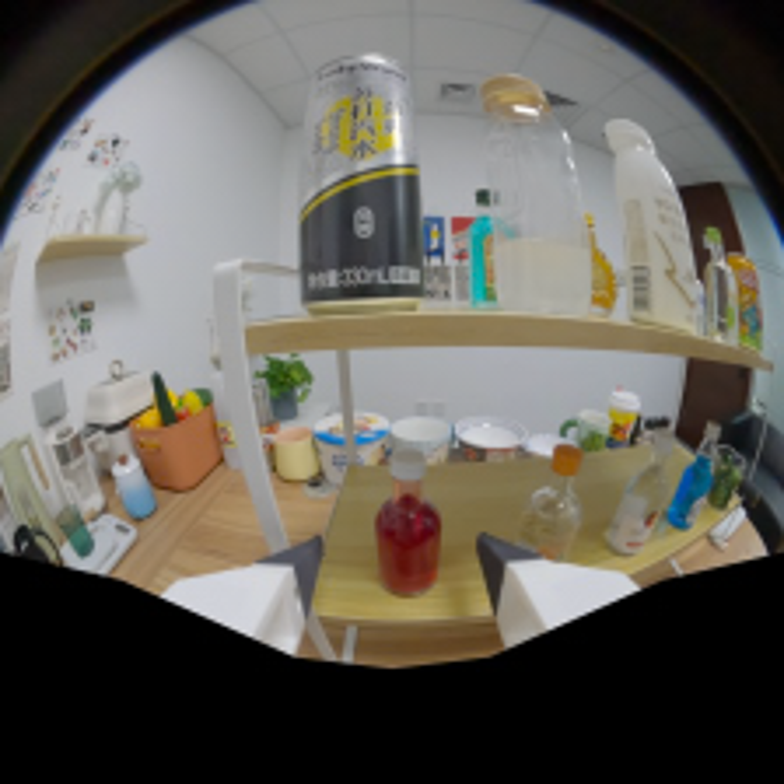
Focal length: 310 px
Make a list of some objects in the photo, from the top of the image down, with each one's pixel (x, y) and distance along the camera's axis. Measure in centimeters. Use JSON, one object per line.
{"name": "blue bottle", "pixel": [481, 236], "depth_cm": 20.7}
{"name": "black and silver can", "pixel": [362, 239], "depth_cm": 10.0}
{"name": "clear glass bottle", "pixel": [540, 243], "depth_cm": 10.5}
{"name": "clear glass bottle", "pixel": [603, 278], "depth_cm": 20.3}
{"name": "green potted plant", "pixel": [288, 383], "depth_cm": 127.8}
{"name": "yellow cup", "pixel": [624, 407], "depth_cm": 54.5}
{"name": "white plastic tub", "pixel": [369, 428], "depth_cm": 55.8}
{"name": "white bowl", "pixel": [425, 435], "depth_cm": 58.6}
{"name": "yellow cup", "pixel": [295, 446], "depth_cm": 54.9}
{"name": "orange basket", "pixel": [183, 453], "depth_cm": 48.9}
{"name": "clear glass bottle", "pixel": [551, 519], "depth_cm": 14.3}
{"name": "red liquid bottle", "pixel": [407, 530], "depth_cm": 14.8}

